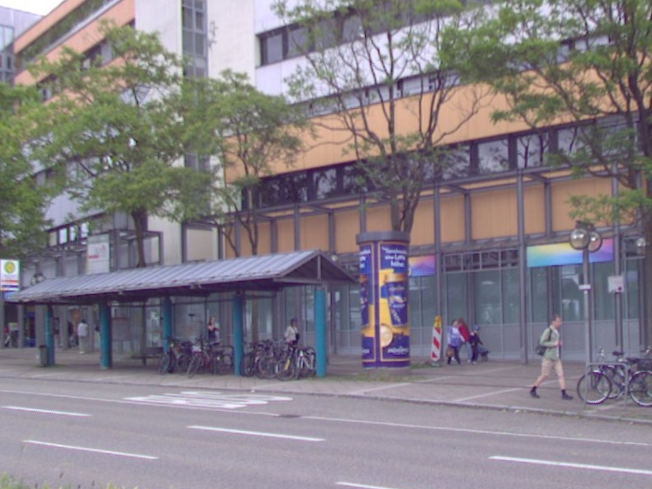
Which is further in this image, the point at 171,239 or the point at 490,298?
the point at 171,239

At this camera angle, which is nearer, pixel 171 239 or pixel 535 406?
pixel 535 406

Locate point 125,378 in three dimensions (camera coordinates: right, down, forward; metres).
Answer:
(-6.44, 4.26, 28.63)

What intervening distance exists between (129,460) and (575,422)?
334 inches

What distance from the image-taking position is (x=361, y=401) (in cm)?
2051

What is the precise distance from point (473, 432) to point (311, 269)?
13.2m

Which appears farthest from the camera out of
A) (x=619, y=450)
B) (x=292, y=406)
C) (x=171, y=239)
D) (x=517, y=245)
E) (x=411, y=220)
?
(x=171, y=239)

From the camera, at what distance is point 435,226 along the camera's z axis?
31591mm

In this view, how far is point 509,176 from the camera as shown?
1176 inches

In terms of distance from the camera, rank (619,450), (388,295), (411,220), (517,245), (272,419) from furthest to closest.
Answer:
1. (517,245)
2. (411,220)
3. (388,295)
4. (272,419)
5. (619,450)

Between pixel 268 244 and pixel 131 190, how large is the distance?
11425 millimetres

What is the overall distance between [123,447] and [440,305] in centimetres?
2032

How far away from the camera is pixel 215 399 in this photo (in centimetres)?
2207

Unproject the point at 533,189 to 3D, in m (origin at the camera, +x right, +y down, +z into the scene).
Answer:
(7.67, -1.95, 31.98)

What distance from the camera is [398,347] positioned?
24956mm

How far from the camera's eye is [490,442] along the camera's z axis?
1308 centimetres

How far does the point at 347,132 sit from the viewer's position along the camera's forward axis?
3044 centimetres

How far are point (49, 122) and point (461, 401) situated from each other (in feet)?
72.0

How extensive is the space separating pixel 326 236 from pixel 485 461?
27471 mm

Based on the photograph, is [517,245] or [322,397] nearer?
[322,397]

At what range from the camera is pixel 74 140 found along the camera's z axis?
1275 inches

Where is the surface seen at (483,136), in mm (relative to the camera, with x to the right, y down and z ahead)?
(6093, -3981, 33423)

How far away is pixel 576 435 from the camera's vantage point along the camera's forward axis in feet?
46.2
